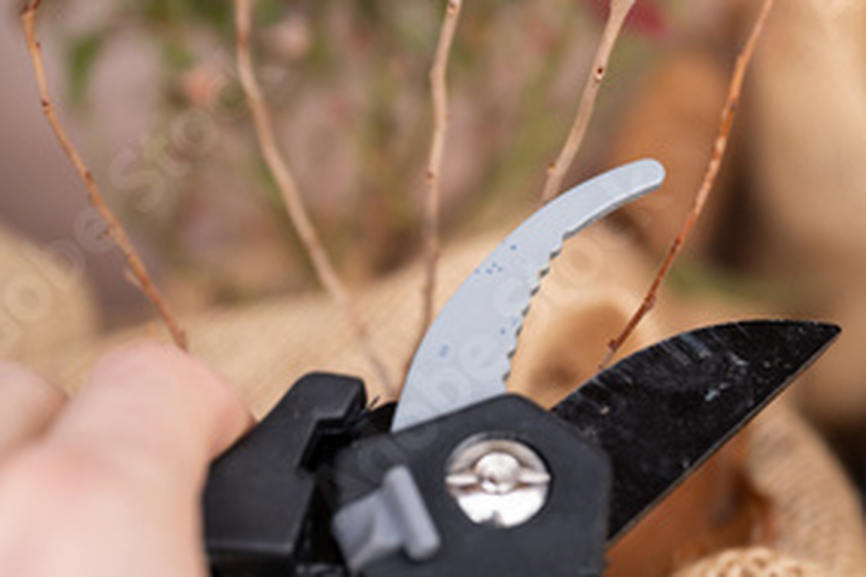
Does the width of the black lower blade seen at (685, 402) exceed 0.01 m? yes
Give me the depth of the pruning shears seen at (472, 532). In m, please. It's 0.315 m away.
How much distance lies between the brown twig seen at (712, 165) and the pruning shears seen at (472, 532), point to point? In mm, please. About 85 mm.
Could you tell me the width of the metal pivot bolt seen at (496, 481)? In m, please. Just about 0.016 m.
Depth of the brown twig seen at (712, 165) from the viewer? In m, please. The brown twig seen at (712, 165) sits about 0.358 m away.
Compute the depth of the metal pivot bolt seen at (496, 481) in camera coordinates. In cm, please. I'd say 31.7 cm.
